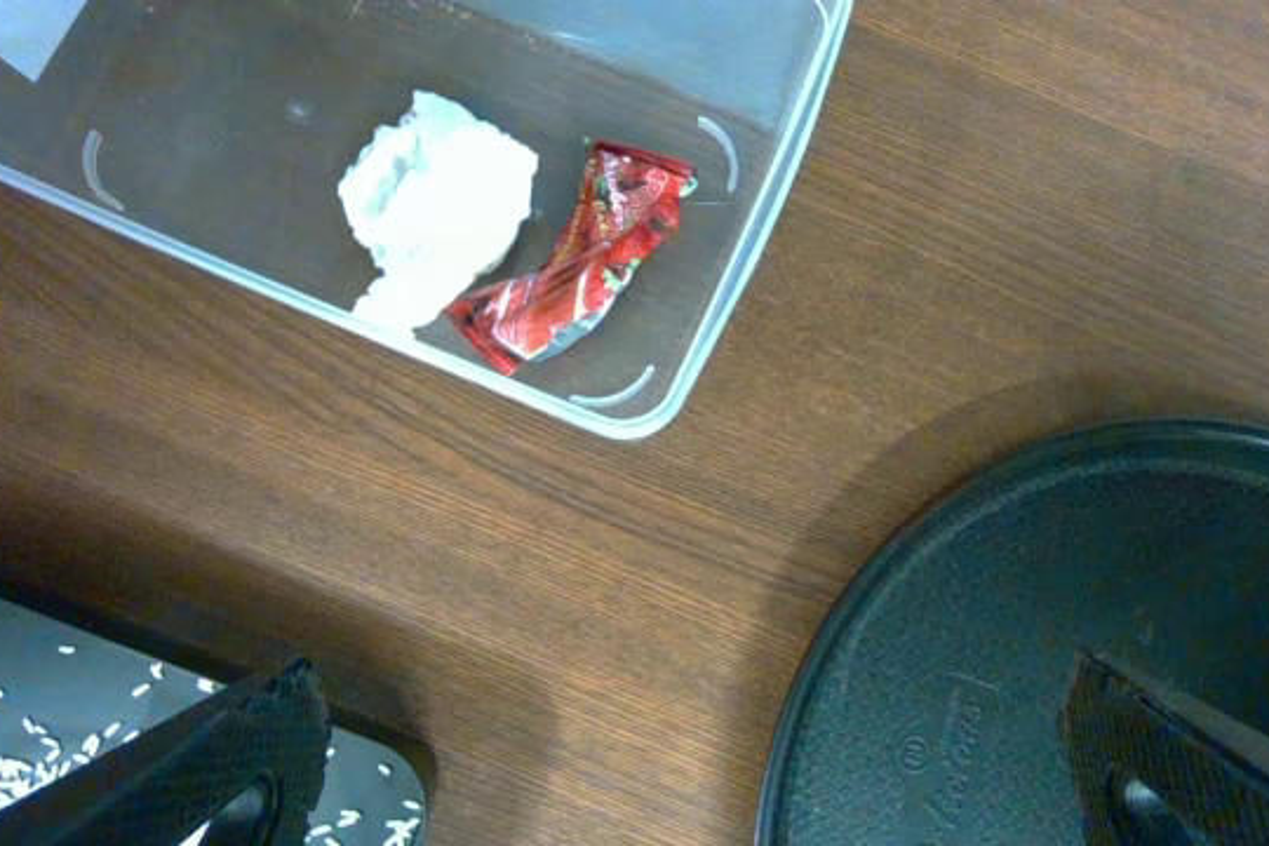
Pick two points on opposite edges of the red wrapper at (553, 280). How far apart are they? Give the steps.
True size ~ 11.1 cm
Edges: (486, 357), (663, 156)
Size in the image = sqrt((663 - 486)**2 + (357 - 156)**2) = 268 px
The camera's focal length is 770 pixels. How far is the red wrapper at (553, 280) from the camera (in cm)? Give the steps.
Distance from the camera = focal length * true size / size in the image = 770 * 11.1 / 268 = 31.9 cm
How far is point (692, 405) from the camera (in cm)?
33.0
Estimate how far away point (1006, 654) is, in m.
0.31
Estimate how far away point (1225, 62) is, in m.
0.37
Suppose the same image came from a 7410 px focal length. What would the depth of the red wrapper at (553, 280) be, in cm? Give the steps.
Distance from the camera = focal length * true size / size in the image = 7410 * 11.1 / 268 = 306.9 cm
